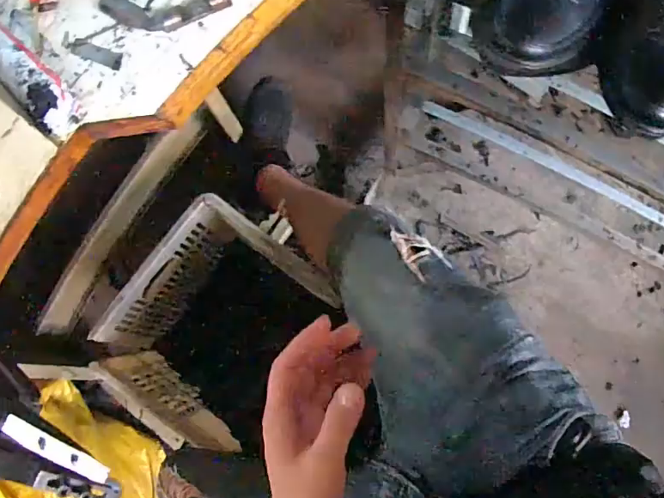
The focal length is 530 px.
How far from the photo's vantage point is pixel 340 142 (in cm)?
127.9

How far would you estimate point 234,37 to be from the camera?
1.659ft

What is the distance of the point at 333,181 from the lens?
4.249 feet

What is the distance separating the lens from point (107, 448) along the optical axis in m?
1.058

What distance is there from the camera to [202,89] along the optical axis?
0.512m

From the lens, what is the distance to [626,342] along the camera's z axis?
3.503ft

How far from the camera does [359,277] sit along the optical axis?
0.674 metres

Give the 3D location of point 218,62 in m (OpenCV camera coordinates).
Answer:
(-0.124, -0.189, 0.511)

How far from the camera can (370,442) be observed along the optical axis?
532 millimetres

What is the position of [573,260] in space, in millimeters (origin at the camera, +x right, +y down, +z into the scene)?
(569, 25, 1153)

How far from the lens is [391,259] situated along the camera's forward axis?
0.664 m
